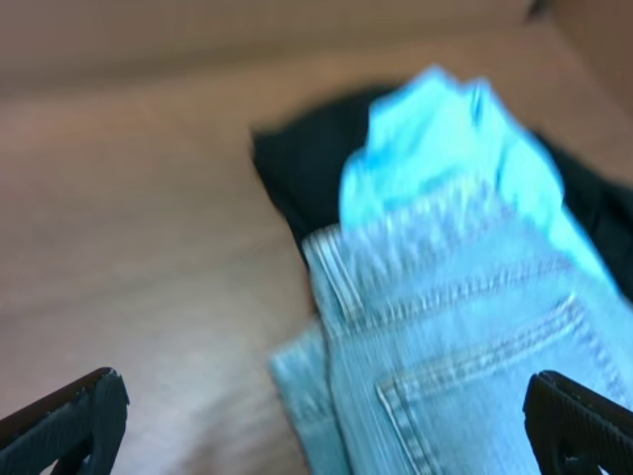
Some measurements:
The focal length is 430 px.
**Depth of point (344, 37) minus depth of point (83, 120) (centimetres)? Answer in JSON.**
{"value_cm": 8.0}

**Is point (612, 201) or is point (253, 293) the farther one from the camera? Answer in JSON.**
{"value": "point (612, 201)"}

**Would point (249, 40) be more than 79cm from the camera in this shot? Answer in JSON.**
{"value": false}

